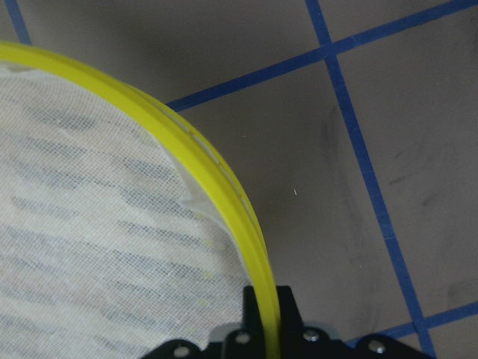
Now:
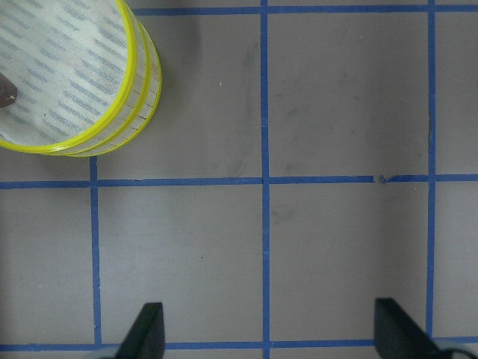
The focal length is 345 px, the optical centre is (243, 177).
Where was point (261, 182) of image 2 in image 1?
[414, 330]
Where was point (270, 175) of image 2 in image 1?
[425, 314]
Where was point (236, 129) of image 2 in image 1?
[344, 257]
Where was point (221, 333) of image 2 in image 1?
out of view
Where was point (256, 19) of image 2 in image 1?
[320, 69]
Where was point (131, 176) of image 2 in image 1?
out of view
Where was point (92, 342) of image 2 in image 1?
out of view
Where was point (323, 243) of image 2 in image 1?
out of view
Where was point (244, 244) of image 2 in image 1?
out of view
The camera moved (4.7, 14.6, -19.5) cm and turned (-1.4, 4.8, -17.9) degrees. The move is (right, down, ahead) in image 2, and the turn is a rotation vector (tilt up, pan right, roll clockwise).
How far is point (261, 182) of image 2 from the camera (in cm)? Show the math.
In image 1: (414, 330)
Lens distortion: small
Corrected for the turn = (414, 330) rotated by (1.4, -4.8, 17.9) degrees = (327, 354)
Parallax in y = 354 − 182 = 172 px
Pixels from centre = 354 − 177 = 177 px
Depth = (focal length × move down − pixels from centre × move ahead) ÷ parallax = (345 × 14.6 − 177 × (-19.5)) ÷ 172 = (5037 − (-3451.5)) ÷ 172 = 8488.5 ÷ 172 = 49.4 cm
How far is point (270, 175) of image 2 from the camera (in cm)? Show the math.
In image 1: (425, 314)
Lens distortion: small
Corrected for the turn = (425, 314) rotated by (1.4, -4.8, 17.9) degrees = (342, 343)
Parallax in y = 343 − 175 = 168 px
Pixels from centre = 343 − 177 = 166 px
Depth = (focal length × move down − pixels from centre × move ahead) ÷ parallax = (345 × 14.6 − 166 × (-19.5)) ÷ 168 = (5037 − (-3237)) ÷ 168 = 8274 ÷ 168 = 49.2 cm
